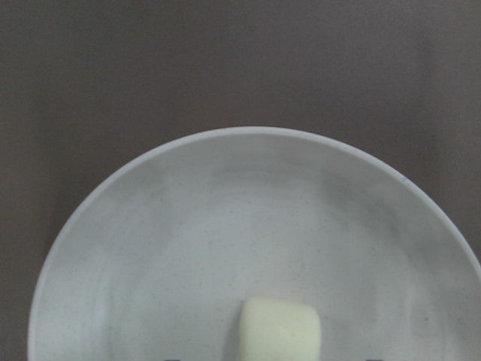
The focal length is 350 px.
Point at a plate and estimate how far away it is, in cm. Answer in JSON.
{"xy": [222, 217], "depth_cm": 16.8}
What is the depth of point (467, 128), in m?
0.16
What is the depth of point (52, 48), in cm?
17.6
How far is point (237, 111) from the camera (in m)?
0.17
